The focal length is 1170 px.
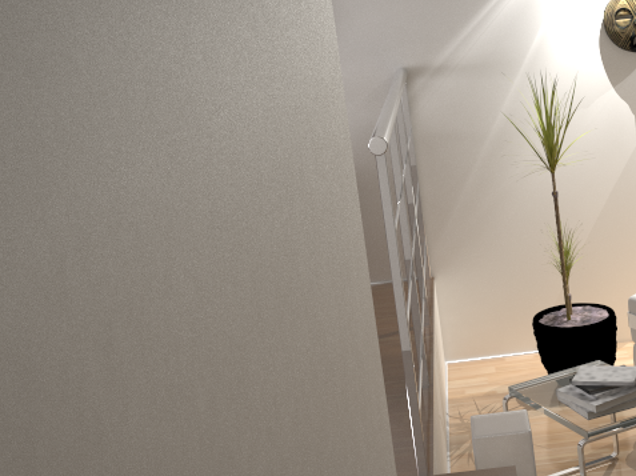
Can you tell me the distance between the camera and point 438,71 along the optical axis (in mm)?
5561

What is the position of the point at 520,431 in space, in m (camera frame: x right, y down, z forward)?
(0.64, 0.61, 3.71)

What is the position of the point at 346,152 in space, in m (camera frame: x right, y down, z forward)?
(0.05, -0.15, 2.03)

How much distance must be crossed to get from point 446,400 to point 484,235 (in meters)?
0.87

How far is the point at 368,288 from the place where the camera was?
2.15 metres

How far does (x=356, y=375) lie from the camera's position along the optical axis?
179cm

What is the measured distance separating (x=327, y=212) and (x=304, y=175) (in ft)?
0.65

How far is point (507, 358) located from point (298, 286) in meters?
4.65

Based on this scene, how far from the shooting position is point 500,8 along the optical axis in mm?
5461

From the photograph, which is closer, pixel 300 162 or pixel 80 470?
pixel 80 470

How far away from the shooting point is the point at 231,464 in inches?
34.8

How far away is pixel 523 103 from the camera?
219 inches

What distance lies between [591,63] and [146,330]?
5060 millimetres

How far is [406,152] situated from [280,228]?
12.1ft

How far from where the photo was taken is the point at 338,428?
4.93 ft

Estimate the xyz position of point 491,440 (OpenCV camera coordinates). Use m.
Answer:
(0.55, 0.64, 3.72)

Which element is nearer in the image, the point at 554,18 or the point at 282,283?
the point at 282,283

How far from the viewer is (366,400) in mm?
1880

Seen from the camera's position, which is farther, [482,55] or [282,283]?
[482,55]

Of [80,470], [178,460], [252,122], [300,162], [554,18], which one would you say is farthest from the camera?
[554,18]

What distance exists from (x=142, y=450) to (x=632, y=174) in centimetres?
519

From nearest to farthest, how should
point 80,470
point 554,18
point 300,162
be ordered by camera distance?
point 80,470, point 300,162, point 554,18

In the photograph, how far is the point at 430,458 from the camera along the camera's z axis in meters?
3.69
